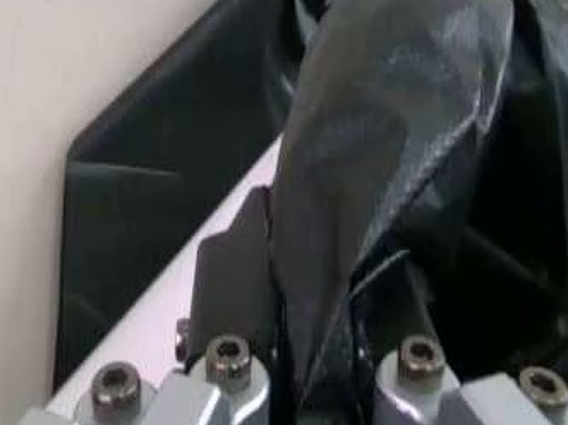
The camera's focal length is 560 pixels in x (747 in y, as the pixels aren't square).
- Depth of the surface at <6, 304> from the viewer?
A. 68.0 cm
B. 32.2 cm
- B
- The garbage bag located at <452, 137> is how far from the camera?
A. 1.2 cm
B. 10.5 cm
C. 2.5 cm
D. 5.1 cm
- B
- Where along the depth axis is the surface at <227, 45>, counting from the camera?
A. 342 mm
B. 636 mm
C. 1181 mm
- A
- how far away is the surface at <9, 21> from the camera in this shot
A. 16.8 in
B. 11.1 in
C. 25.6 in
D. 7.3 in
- B
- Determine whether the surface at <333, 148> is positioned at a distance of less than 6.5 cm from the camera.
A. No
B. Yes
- A
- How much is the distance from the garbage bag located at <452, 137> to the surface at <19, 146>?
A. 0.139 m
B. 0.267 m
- B
